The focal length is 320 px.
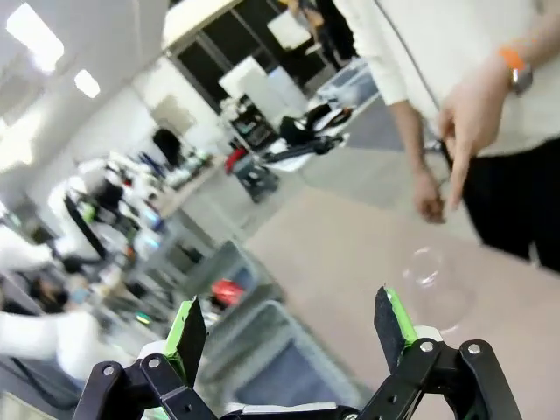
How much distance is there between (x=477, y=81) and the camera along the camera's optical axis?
0.301 m

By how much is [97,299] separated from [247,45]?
5173 mm

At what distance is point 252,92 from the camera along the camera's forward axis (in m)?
5.052

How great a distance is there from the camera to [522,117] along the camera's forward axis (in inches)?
14.99

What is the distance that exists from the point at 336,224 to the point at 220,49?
5.849m

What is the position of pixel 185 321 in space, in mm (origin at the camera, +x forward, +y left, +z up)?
(118, 37, -41)

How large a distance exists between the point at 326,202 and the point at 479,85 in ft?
1.864

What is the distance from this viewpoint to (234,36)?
5334mm

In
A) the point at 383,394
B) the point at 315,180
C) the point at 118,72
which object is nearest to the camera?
the point at 383,394

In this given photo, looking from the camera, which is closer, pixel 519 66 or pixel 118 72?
pixel 519 66

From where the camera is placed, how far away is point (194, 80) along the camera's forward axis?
5.801 m

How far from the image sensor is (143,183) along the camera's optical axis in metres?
2.118

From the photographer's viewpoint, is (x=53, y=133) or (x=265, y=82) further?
(x=265, y=82)

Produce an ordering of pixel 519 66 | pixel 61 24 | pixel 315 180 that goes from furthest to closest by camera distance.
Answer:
pixel 315 180
pixel 61 24
pixel 519 66

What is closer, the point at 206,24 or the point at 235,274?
the point at 235,274

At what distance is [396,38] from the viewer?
0.472 m

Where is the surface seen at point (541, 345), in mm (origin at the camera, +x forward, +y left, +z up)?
(270, -319, -155)

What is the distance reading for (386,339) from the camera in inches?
4.58

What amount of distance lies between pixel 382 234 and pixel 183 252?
184.6 cm

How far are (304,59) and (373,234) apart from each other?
578.4 cm

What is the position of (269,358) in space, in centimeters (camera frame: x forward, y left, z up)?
(55.0, 1.8, -25.8)

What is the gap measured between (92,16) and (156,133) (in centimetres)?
359.9

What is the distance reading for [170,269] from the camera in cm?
211.6
